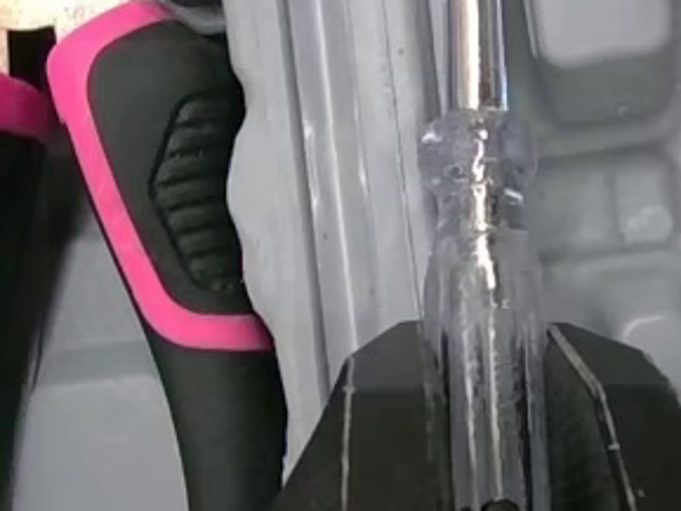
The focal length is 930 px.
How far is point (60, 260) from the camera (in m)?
0.124
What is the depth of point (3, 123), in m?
0.114
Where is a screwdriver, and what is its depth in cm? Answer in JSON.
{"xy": [486, 330], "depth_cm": 9.8}
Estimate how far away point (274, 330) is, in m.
0.112
